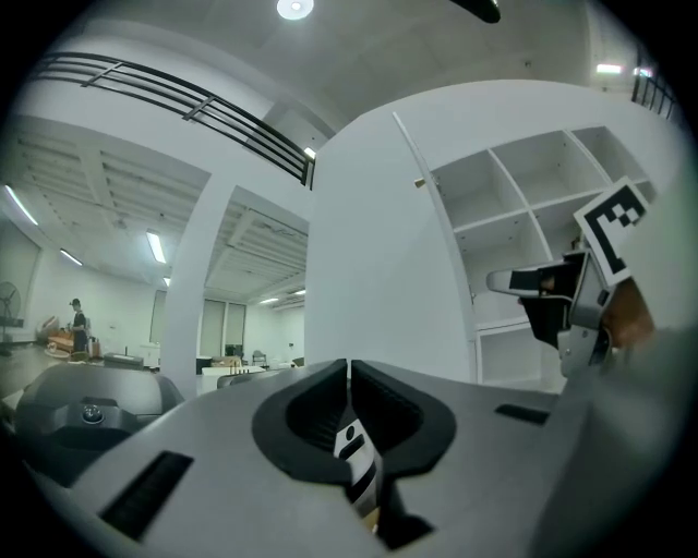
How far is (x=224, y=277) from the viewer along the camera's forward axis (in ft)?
10.942

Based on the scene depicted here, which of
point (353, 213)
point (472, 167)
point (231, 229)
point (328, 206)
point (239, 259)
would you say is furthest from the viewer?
point (239, 259)

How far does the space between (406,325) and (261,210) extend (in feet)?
5.020

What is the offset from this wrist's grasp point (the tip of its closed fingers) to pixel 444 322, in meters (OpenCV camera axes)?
(0.416, 0.140, 0.546)

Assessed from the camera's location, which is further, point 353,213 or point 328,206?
point 328,206

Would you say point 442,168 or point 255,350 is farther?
point 255,350

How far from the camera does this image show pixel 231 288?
4.030 metres

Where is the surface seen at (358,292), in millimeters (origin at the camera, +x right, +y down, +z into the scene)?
(62, 89, 1015)

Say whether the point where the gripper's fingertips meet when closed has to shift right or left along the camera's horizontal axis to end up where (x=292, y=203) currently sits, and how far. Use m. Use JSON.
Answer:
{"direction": "left", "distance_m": 0.551}

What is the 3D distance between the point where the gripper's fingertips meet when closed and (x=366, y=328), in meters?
0.847

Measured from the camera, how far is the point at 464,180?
0.609 meters

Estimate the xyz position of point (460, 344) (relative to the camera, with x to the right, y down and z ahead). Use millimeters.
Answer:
(471, 280, 585)

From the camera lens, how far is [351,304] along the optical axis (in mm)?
1032

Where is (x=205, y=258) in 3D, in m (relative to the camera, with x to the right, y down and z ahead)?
(-0.894, -0.123, 0.840)

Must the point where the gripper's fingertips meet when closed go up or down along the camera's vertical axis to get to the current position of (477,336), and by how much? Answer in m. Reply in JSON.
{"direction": "down", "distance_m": 0.116}

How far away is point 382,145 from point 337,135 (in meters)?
1.059

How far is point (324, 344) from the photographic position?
1.117 meters

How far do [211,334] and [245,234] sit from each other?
4.857m

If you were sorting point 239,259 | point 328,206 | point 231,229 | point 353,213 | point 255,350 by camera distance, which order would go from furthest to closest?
1. point 255,350
2. point 239,259
3. point 231,229
4. point 328,206
5. point 353,213

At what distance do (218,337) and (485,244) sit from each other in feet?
22.801

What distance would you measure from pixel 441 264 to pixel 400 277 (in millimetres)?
216

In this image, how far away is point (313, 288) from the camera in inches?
52.42

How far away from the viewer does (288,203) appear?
56.91 inches

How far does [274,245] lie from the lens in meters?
2.397

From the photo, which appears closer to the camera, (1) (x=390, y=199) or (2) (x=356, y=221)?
(1) (x=390, y=199)

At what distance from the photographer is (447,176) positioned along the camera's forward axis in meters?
0.601

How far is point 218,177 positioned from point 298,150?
150.0 centimetres
